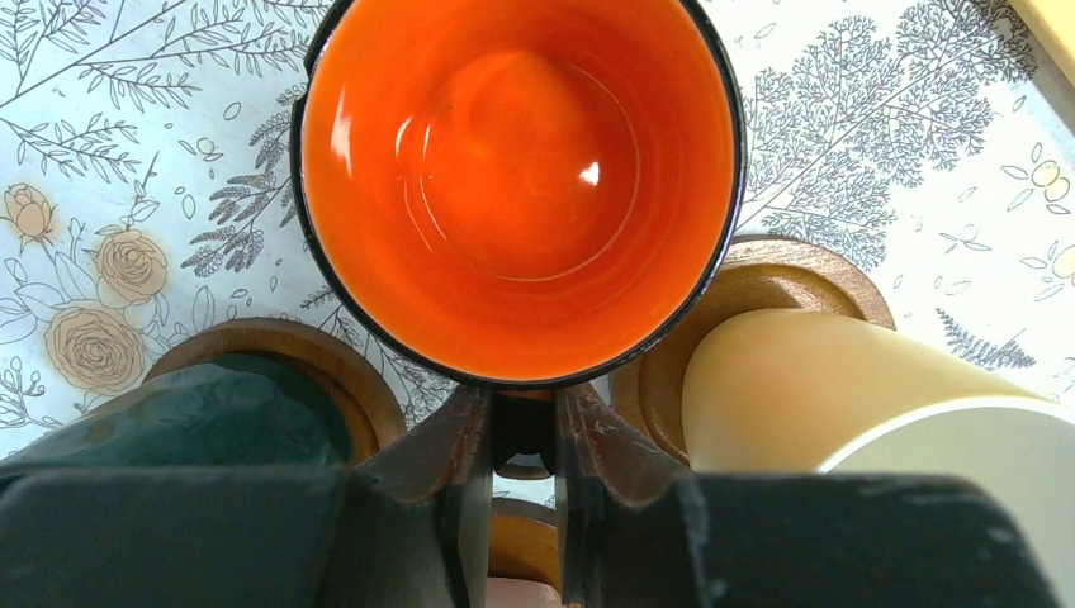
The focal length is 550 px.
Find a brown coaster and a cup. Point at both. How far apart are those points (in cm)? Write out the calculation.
Brown coaster: at (777, 272), depth ≈ 19.8 cm
Cup: at (520, 152), depth ≈ 14.8 cm
Offset in the image plane ≈ 9.6 cm
Depth offset = 19.8 − 14.8 = 5.0 cm
Total distance = √(offset in the image plane² + depth offset²) = √(9.6² + 5.0²) = 10.8 cm
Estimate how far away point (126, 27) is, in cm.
18.4
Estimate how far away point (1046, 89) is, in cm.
18.8
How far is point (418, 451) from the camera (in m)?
0.084
